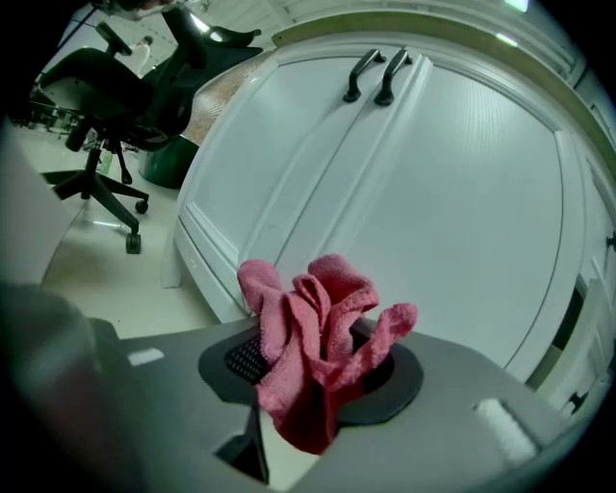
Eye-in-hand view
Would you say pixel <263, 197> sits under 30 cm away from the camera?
yes
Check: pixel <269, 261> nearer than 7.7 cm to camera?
no
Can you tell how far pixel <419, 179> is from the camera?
9.1 cm
